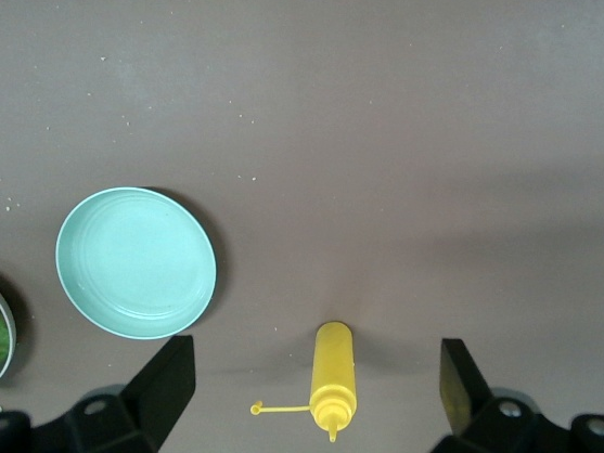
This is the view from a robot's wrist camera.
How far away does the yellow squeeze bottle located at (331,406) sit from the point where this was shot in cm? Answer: 40.8
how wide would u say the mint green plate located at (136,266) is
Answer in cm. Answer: 19.8
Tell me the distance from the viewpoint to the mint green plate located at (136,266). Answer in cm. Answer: 53.6
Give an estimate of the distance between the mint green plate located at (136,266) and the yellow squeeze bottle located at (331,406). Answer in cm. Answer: 30.9
